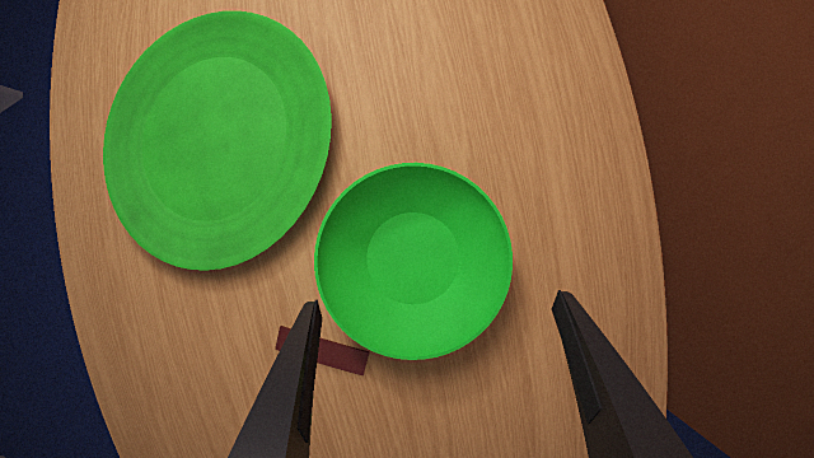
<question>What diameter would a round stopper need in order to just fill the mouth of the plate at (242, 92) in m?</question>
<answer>0.244 m</answer>
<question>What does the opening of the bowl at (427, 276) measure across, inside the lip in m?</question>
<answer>0.149 m</answer>
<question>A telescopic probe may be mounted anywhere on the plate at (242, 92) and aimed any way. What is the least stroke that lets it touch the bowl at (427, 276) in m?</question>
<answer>0.032 m</answer>
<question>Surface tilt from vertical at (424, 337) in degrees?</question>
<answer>44 degrees</answer>
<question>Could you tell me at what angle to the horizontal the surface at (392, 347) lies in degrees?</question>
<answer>60 degrees</answer>
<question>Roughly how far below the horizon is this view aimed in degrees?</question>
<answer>88 degrees</answer>
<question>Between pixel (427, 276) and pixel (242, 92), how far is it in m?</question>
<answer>0.241 m</answer>
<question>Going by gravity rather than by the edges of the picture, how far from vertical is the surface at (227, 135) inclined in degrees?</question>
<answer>90 degrees</answer>
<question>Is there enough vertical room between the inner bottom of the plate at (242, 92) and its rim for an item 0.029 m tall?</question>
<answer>No</answer>
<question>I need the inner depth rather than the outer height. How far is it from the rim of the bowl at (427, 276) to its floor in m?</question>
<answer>0.036 m</answer>
